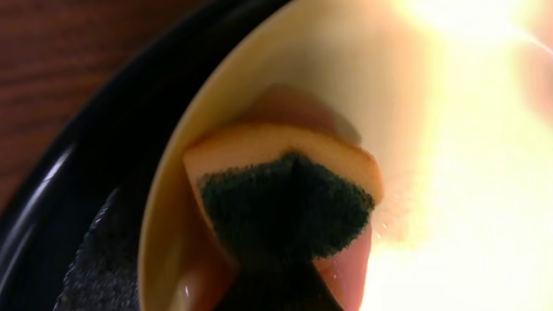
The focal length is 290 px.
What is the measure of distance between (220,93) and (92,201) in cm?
5.5

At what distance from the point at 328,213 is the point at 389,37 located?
2.45 inches

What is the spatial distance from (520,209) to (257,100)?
0.356ft

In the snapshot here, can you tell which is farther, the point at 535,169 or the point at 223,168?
the point at 535,169

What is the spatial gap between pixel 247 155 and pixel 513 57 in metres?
0.098

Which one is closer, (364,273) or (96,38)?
(96,38)

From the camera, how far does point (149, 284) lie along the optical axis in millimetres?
97

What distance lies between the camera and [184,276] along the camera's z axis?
0.326ft

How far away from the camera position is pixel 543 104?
10.2 centimetres

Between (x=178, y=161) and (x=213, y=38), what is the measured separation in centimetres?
4.0

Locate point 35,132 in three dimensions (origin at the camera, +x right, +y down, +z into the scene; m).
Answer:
(-0.075, -0.007, 0.089)

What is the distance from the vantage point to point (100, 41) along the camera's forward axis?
0.086 meters

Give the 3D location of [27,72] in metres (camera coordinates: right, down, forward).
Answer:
(-0.075, -0.025, 0.086)

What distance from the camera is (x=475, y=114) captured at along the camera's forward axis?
10.3 centimetres

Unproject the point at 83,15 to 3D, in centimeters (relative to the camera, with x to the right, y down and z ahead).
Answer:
(-5.7, -4.2, 8.5)

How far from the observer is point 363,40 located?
0.095m

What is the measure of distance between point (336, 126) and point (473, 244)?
2.92 inches

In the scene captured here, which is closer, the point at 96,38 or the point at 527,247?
the point at 96,38

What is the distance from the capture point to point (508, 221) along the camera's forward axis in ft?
0.360

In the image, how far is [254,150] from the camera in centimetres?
8.8

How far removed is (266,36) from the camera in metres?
0.090
